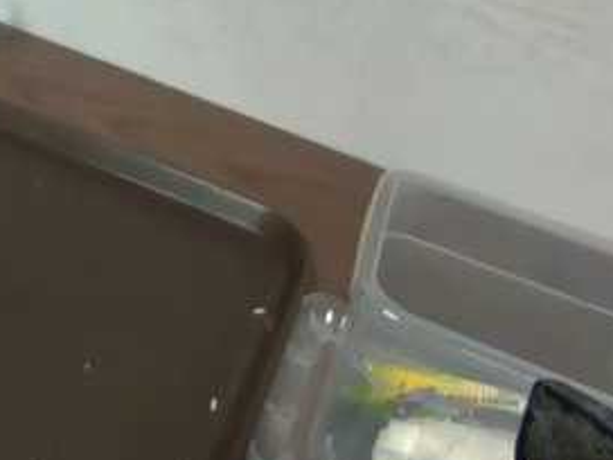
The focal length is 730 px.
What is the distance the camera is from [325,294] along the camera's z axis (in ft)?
1.453

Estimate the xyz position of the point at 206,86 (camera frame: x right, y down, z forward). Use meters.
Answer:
(-0.089, -0.126, 0.637)

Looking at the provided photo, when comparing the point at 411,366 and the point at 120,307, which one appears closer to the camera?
the point at 411,366

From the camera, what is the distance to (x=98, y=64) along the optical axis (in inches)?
24.97

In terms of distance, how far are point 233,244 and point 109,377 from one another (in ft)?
0.477

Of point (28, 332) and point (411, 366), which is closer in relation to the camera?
point (411, 366)

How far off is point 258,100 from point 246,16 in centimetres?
7.2

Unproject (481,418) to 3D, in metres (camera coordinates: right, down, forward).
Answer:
(0.073, 0.082, 0.352)

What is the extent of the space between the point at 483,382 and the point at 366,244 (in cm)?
6.9

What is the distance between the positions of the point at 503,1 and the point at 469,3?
0.023 m

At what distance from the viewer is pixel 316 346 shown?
15.53 inches

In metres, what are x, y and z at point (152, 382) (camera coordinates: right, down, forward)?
(-0.072, 0.070, 0.336)

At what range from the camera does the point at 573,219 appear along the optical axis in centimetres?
62.8

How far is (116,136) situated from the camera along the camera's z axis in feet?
1.740

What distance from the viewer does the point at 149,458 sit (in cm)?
30.2

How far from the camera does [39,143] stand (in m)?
0.477

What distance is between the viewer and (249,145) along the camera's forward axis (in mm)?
592

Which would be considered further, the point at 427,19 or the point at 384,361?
the point at 427,19

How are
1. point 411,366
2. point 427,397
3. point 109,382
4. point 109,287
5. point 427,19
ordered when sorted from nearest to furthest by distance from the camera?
point 411,366, point 109,382, point 427,397, point 109,287, point 427,19

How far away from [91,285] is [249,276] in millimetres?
97

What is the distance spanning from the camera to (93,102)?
0.565 m

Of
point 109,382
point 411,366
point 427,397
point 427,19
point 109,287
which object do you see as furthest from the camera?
point 427,19

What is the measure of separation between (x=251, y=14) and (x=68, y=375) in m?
0.377
